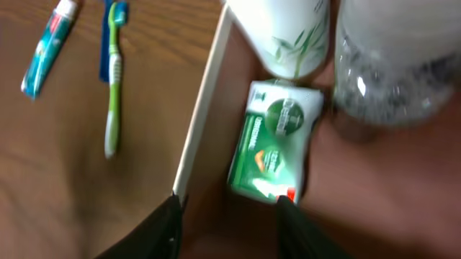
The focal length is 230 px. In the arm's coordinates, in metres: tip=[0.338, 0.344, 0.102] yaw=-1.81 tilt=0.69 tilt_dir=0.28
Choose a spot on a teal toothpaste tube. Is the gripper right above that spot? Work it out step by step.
Teal toothpaste tube: at (60, 22)
Spot straight below the gripper: (270, 193)
Offset right in the picture ~ -0.272 m
Offset up in the picture ~ 0.201 m
Picture right, in the arm's axes = (cos(yaw), sin(yaw)) = (cos(-1.81), sin(-1.81)) = (-0.237, -0.972)
Picture up, in the arm's axes = (-sin(yaw), cos(yaw)) = (0.972, -0.237)
Move = offset right * picture right + offset up * picture up = -0.272 * (-0.237, -0.972) + 0.201 * (0.972, -0.237) = (0.260, 0.217) m
Target = tip + move = (0.338, 0.344) + (0.260, 0.217) = (0.598, 0.561) m
Distance to move = sqrt(0.260**2 + 0.217**2) = 0.339 m
Lined up (within 0.02 m)? 0.339 >= 0.02, so no
